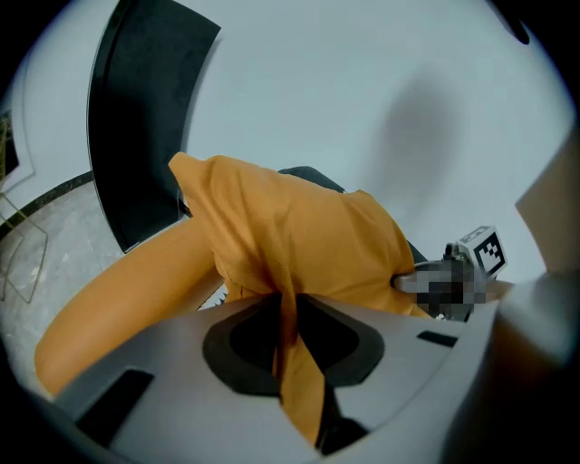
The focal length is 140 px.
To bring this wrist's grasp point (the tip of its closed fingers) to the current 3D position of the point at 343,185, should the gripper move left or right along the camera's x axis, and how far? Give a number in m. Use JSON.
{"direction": "right", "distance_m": 0.145}

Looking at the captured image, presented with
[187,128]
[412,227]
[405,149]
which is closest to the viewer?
[405,149]

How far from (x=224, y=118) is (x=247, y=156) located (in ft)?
0.60

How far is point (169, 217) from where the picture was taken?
73.9 cm

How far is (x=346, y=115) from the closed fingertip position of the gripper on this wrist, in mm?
414

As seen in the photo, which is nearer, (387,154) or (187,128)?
(387,154)

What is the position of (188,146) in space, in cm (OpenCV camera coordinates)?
(-49.5, -40.3, 50.8)

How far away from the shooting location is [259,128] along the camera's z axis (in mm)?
374

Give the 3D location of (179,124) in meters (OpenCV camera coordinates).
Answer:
(-0.478, -0.455, 0.404)

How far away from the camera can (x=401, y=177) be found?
0.986 feet

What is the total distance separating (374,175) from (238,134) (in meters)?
0.46

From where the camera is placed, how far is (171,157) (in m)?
0.49

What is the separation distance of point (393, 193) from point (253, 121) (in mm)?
484

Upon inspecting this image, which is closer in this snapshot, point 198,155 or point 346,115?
point 346,115

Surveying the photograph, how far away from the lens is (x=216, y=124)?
16.26 inches

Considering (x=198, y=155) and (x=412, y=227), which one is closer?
(x=412, y=227)

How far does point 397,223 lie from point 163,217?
1228mm

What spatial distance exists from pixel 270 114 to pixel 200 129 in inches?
13.77

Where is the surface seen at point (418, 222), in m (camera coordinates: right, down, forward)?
(0.394, -0.022, 0.332)

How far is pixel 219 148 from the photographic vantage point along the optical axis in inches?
18.13

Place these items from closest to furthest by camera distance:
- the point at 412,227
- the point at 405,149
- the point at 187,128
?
the point at 405,149
the point at 412,227
the point at 187,128

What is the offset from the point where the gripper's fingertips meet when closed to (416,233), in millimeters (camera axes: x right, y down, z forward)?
(396, -41, 238)

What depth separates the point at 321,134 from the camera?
328 mm

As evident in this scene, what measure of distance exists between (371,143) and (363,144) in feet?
0.06

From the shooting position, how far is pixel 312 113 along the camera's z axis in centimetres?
30.6

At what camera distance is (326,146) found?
33.9cm
